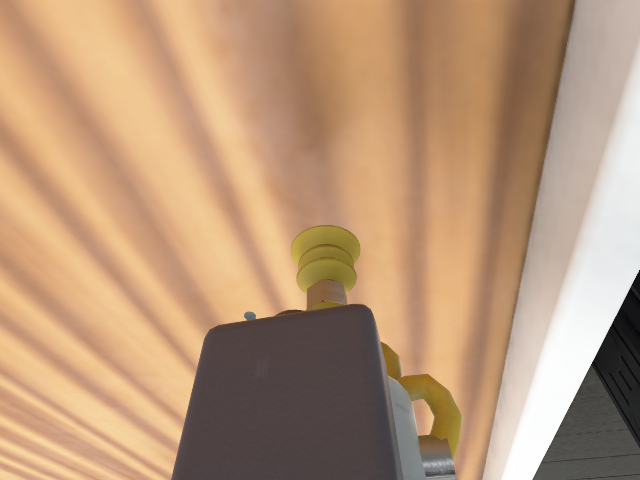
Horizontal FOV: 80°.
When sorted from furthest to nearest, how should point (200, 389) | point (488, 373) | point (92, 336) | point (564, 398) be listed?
1. point (488, 373)
2. point (92, 336)
3. point (564, 398)
4. point (200, 389)

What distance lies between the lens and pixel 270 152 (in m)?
0.169

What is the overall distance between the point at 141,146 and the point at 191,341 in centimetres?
15.8

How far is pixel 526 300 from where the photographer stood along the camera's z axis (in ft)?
0.731

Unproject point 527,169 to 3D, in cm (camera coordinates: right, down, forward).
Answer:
(9.7, -3.3, 17.8)

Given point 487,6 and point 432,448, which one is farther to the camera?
point 487,6

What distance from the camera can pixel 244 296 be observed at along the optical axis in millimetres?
239

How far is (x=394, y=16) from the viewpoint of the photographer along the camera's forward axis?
0.133 metres

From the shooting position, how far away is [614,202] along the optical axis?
13.5cm

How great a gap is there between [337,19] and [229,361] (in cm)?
12.2

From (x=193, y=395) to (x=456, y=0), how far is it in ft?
0.473

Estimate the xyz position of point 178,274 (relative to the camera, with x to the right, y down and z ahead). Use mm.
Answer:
(-84, 20, 224)

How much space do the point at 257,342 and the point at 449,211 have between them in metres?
0.154

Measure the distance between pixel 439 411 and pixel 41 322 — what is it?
0.896 ft

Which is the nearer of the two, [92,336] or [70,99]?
[70,99]

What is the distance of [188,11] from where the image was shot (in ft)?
0.429

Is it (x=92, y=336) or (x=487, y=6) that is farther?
(x=92, y=336)

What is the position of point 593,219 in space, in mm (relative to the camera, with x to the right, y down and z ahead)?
(103, -8, 143)

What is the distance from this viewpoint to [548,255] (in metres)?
0.183

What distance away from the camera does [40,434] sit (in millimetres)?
389

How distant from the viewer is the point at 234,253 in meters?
0.213

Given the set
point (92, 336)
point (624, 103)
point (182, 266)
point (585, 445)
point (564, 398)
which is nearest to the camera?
point (624, 103)

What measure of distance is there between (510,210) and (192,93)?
161mm
